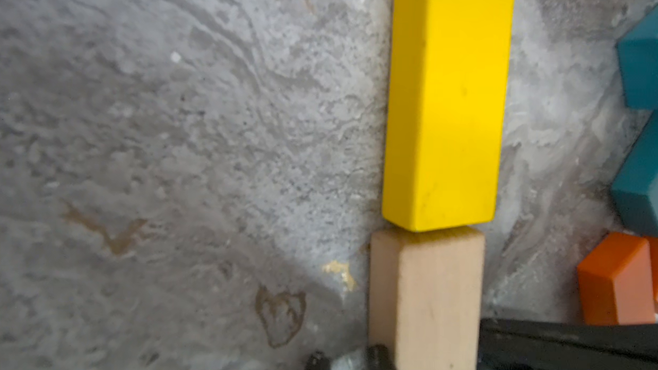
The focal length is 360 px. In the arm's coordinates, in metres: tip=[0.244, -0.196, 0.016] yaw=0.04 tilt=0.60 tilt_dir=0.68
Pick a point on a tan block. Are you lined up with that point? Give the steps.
Tan block: pixel (426, 291)
Going straight down, the gripper lands at: (343, 353)
Gap right in the image ≈ 0.016 m
Gap up in the image ≈ 0.020 m
Image right, in the arm's axes = (cos(yaw), sin(yaw)) = (cos(0.04), sin(0.04)) = (0.999, 0.040)
Image up, in the arm's axes = (-sin(yaw), cos(yaw)) = (-0.040, 0.999)
Move = gap right · image right + gap up · image up = 0.016 · (0.999, 0.040) + 0.020 · (-0.040, 0.999) = (0.015, 0.021) m
Goal = tip + move = (0.244, -0.196) + (0.015, 0.021) = (0.259, -0.175) m
Length of the move = √(0.015² + 0.021²) = 0.026 m
Lined up (within 0.02 m)? 0.026 ≥ 0.02, so no
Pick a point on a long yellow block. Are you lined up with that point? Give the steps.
Long yellow block: pixel (449, 43)
Going straight down, the gripper lands at: (343, 353)
Gap right in the image ≈ 0.020 m
Gap up in the image ≈ 0.077 m
Image right, in the arm's axes = (cos(yaw), sin(yaw)) = (cos(0.04), sin(0.04)) = (0.999, 0.040)
Image up, in the arm's axes = (-sin(yaw), cos(yaw)) = (-0.040, 0.999)
Move = gap right · image right + gap up · image up = 0.020 · (0.999, 0.040) + 0.077 · (-0.040, 0.999) = (0.017, 0.078) m
Goal = tip + move = (0.244, -0.196) + (0.017, 0.078) = (0.261, -0.118) m
Length of the move = √(0.017² + 0.078²) = 0.080 m
Lined up (within 0.02 m)? 0.080 ≥ 0.02, so no
